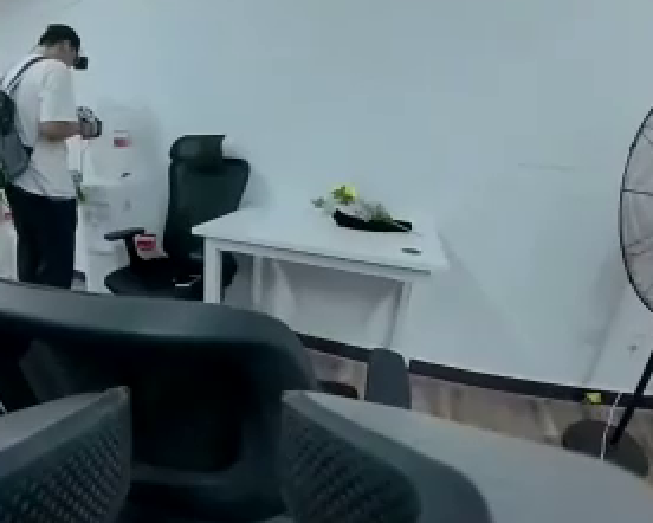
Estimate the camera's range to the spot at pixel (147, 34).
[A] 1.77m
[B] 1.04m
Answer: A
What's the depth of the desk seen at (363, 237) in this frame?
[A] 0.31m
[B] 0.67m
[C] 1.47m
Answer: C
How far away from the viewer does the spot at pixel (431, 240) sit?
[A] 3.96m
[B] 1.53m
[C] 0.95m
[D] 2.46m
Answer: B
How far is the spot at pixel (327, 254) from me, looking through this camera?
[A] 0.77m
[B] 1.30m
Answer: B
From the camera, how far is the spot at pixel (185, 270)?
[A] 1.77m
[B] 2.50m
Answer: A
